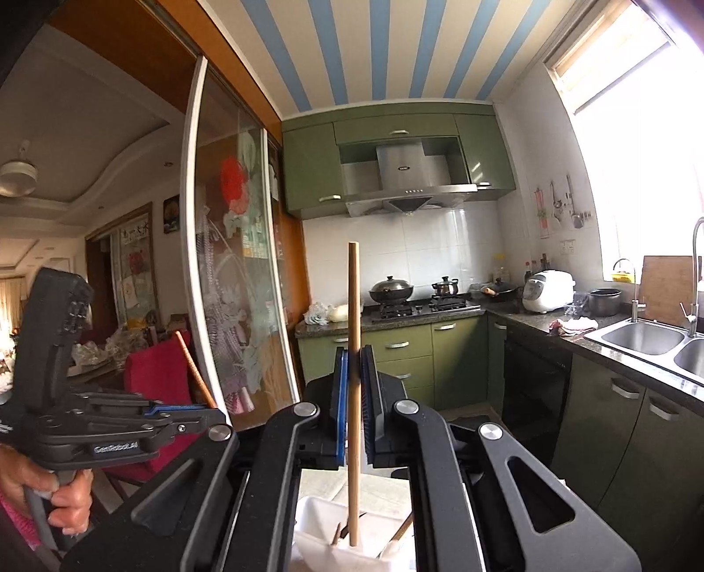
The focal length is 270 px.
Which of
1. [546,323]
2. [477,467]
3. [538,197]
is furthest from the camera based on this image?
[538,197]

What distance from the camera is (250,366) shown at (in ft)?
3.720

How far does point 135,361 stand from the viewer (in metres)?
0.688

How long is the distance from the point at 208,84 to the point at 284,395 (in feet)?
5.452

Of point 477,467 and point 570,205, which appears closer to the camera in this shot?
point 477,467

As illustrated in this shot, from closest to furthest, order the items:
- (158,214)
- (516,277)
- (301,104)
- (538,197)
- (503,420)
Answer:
(503,420) → (538,197) → (301,104) → (516,277) → (158,214)

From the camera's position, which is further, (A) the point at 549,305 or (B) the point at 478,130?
(B) the point at 478,130

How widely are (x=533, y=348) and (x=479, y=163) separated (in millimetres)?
1395

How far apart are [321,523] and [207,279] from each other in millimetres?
860

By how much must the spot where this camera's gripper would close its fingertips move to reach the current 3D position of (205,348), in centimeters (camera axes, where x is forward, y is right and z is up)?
(65.6, -47.3, -15.3)

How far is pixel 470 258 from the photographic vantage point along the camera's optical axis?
7.064 ft

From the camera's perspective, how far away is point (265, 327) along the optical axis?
1.374m

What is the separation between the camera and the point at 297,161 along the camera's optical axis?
1828 mm

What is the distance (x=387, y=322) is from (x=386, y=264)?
0.671 m

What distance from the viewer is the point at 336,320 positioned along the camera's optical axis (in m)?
1.931

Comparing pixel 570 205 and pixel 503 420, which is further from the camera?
pixel 503 420

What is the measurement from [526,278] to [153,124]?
3115 mm

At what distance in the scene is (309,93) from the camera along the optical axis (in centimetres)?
153.1

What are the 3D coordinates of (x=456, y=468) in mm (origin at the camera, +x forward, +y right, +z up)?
(54, 27, -45)

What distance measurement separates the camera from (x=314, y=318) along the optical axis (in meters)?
1.951

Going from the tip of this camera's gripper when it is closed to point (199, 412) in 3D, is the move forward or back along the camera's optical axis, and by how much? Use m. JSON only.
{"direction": "forward", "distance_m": 0.027}

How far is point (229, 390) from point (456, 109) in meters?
2.369

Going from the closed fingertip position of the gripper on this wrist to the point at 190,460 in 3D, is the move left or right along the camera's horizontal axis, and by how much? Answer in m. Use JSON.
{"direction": "left", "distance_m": 0.045}

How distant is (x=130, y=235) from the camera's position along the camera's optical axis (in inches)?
98.53

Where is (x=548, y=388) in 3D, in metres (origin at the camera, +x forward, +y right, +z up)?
(0.902, 0.876, -0.431)

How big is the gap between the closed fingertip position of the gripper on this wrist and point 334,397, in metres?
0.042

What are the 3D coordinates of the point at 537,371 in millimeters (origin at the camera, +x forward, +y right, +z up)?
(1003, 878, -378)
